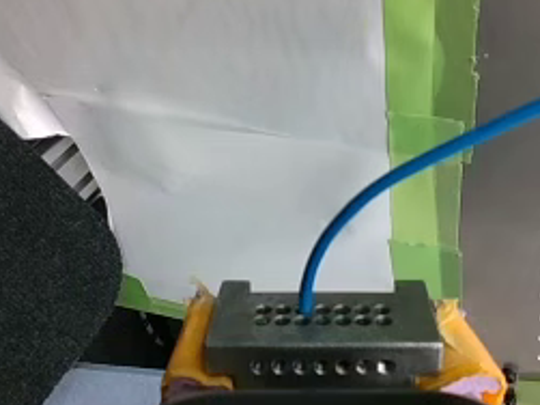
<question>Relative to the white paper at (229, 117), how far back does pixel (41, 100) sit? Roughly is fine.</question>
<answer>9 centimetres</answer>
<question>Estimate depth: pixel (470, 108). Roughly is fine.</question>
<answer>30 centimetres</answer>
<question>Could you check which is nearer to the camera, pixel (504, 31) or pixel (373, 244)?</question>
<answer>Pixel (504, 31)</answer>
<question>Next, the distance between the green tape at (416, 85) and the white paper at (229, 117). Roughly is fine.</question>
<answer>13 centimetres</answer>
<question>Farther one, pixel (297, 143) or the green tape at (416, 85)?</question>
<answer>Pixel (297, 143)</answer>
<question>dist pixel (297, 143) to pixel (373, 244)? Roughly is fine.</question>
<answer>8 centimetres</answer>
<question>how far between pixel (504, 31) and pixel (41, 100)
Roughly is fine.</question>
<answer>34 centimetres</answer>
<question>How far would I have to move to get from pixel (470, 108) to pixel (308, 222) in a straight line? Roughly is fine.</question>
<answer>14 centimetres</answer>
